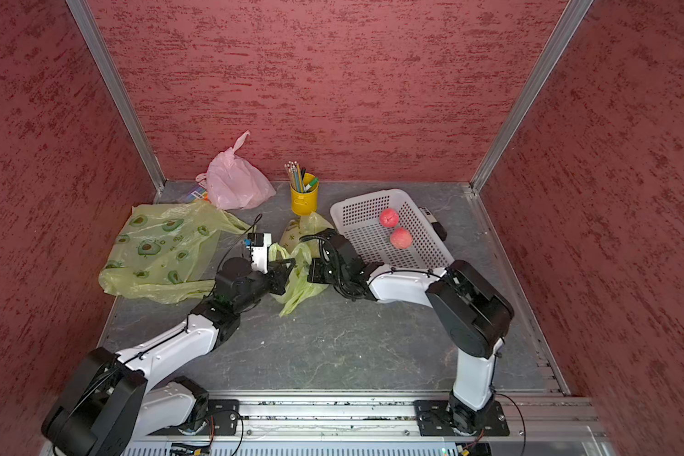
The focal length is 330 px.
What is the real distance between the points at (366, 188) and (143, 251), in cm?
77.5
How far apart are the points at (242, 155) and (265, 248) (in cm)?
53.1
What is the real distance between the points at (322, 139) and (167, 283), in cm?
65.4
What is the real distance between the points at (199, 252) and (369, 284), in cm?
57.9
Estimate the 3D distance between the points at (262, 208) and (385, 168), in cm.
47.2
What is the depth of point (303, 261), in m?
0.894
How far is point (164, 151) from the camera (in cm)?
116.4
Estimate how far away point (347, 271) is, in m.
0.751
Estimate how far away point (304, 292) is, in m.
0.888
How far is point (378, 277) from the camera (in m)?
0.671
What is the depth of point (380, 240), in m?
1.068
